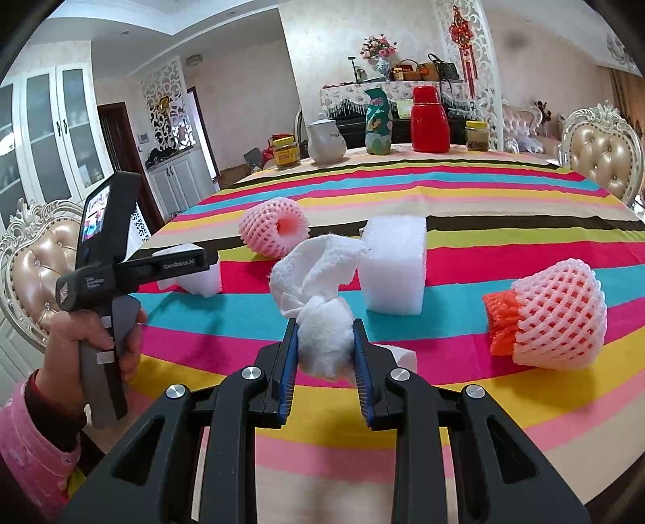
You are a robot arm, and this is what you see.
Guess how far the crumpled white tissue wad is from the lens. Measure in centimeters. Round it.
around 12cm
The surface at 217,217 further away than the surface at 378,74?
nope
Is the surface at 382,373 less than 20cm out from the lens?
yep
